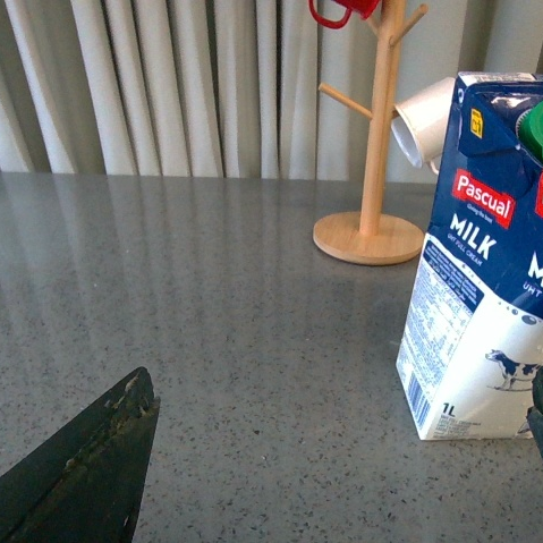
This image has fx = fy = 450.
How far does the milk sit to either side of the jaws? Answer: Close to 9.3 cm right.
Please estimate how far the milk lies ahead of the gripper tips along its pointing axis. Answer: 11.8 cm along the approach axis.
